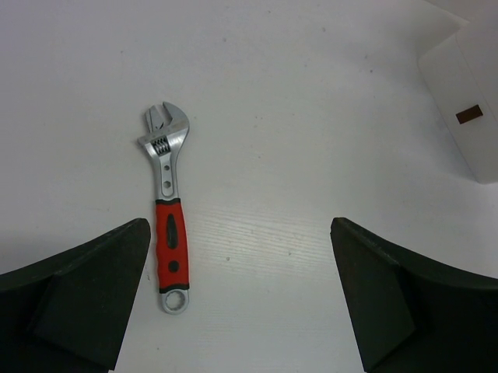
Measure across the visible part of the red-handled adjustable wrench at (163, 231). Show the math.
Physical size ≈ 24.8 cm
Edge pixels: (163, 102), (163, 308)
Size in the image = 308 − 102 = 206 px
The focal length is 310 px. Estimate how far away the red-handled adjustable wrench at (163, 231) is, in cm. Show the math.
Depth = focal length × physical size / size in the image = 310 × 24.8 / 206 = 37.3 cm
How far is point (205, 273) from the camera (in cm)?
36.7
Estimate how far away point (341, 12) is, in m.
0.525
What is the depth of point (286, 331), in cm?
38.6
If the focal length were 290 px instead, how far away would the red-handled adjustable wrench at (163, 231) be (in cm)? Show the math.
Depth = focal length × physical size / size in the image = 290 × 24.8 / 206 = 34.9 cm
